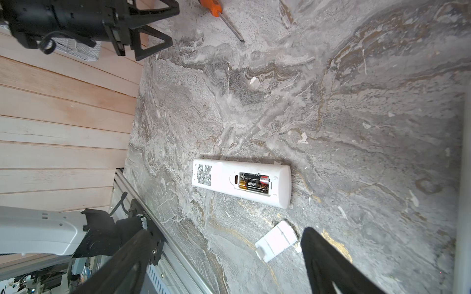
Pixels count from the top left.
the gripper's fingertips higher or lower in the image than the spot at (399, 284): higher
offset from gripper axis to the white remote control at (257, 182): 0.05 metres to the right, 0.05 metres down
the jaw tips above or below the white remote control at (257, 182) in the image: below
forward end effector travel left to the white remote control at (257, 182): 0.11 metres
